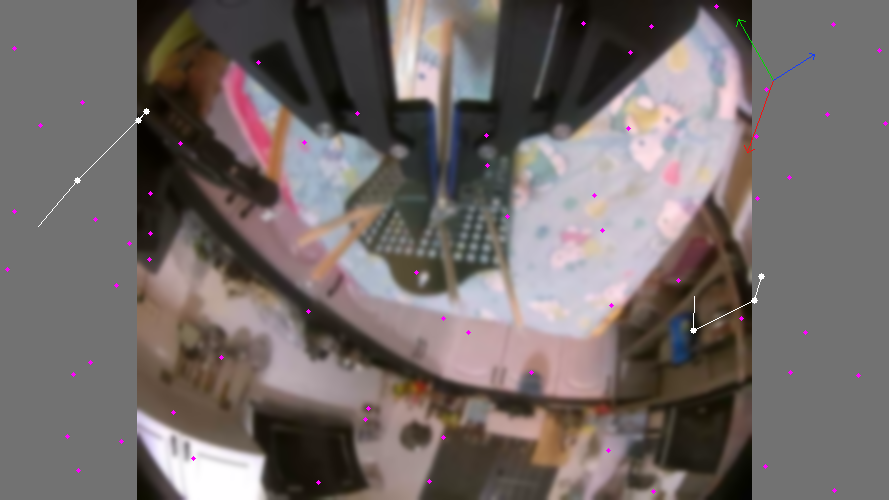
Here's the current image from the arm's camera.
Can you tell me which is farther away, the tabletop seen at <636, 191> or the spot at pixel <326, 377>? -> spot at pixel <326, 377>
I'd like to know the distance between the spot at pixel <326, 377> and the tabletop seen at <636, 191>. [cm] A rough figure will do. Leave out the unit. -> 171
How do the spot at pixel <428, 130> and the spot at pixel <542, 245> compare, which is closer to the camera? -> spot at pixel <428, 130>
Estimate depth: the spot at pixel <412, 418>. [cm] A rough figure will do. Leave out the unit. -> 184
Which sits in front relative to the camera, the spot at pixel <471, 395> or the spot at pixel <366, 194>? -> spot at pixel <366, 194>
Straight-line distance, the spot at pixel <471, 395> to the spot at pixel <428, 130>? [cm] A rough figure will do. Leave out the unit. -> 196
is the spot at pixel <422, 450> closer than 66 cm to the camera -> No.
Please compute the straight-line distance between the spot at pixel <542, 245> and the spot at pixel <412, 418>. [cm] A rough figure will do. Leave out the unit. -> 219
